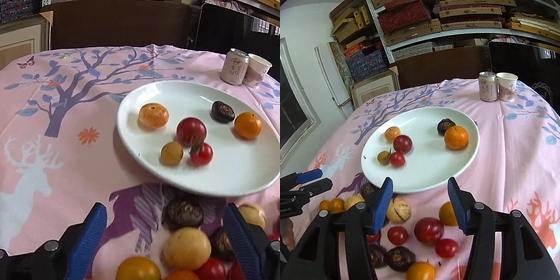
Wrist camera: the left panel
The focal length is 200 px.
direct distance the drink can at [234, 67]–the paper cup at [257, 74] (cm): 7.3
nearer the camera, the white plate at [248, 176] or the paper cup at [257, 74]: white plate
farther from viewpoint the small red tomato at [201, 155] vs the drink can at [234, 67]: drink can
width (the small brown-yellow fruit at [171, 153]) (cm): 2.8
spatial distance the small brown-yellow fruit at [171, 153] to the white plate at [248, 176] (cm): 11.6
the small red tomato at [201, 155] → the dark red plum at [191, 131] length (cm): 3.7
